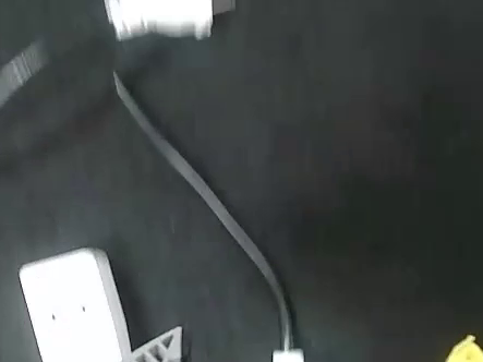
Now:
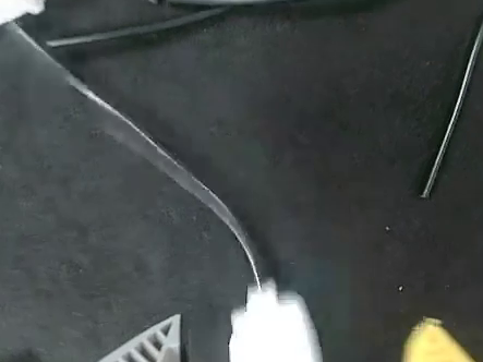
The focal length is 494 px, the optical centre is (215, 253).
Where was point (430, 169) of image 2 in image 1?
out of view
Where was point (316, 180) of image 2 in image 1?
[435, 54]
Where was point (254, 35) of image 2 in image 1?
out of view
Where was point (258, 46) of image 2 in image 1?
out of view
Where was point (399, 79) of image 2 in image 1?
out of view
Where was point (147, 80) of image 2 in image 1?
out of view
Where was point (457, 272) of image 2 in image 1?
out of view
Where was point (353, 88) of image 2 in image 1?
out of view
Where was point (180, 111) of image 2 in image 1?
out of view
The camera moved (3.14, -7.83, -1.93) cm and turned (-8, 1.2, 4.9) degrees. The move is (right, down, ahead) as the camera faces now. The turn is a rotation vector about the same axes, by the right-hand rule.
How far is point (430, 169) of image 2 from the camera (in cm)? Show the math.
In image 1: out of view, so can't triangulate
Estimated depth ≈ 19.6 cm
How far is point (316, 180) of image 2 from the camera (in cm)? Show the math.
In image 1: (435, 54)
Lens distortion: small
Corrected for the turn = (435, 54) rotated by (8, -1.2, -4.9) degrees = (416, -49)
Shift in y = -49 − 180 = -229 px
Pixels from centre = -49 − 253 = -302 px
Depth = (focal length × move down − pixels from centre × move ahead) / shift = (494 × (-7.83) − (-302) × (-1.93)) / (-229) = (-3868.02 − 582.86) / (-229) = -4450.88 / (-229) = 19.4 cm
